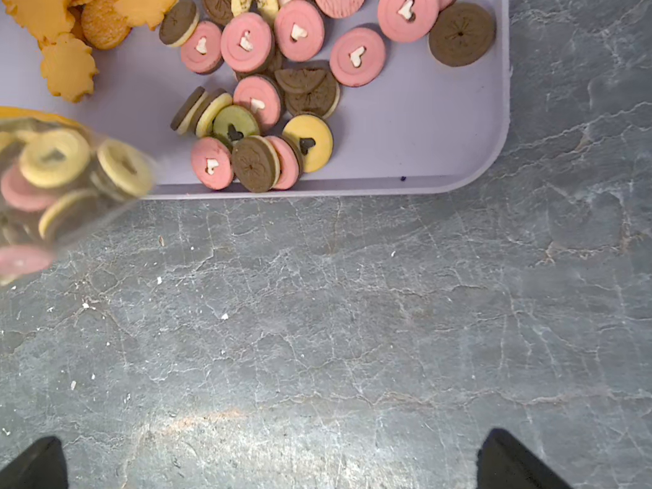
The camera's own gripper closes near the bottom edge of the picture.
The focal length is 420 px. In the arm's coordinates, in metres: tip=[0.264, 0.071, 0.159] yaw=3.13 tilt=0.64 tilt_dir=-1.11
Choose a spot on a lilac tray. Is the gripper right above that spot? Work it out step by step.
Lilac tray: pixel (417, 127)
Spot straight below the gripper: (352, 354)
Error right in the picture ~ 0.039 m
Error up in the picture ~ 0.118 m
Picture right, in the arm's axes = (cos(yaw), sin(yaw)) = (cos(3.13), sin(3.13)) = (-1.000, 0.012)
Picture up, in the arm's axes = (-sin(yaw), cos(yaw)) = (-0.012, -1.000)
Move = error right * picture right + error up * picture up = 0.039 * (-1.000, 0.012) + 0.118 * (-0.012, -1.000) = (-0.040, -0.118) m
Target = tip + move = (0.264, 0.071) + (-0.040, -0.118) = (0.224, -0.047) m
Length of the move = sqrt((-0.040)**2 + (-0.118)**2) = 0.125 m
Lined up (within 0.02 m)? 0.125 >= 0.02, so no
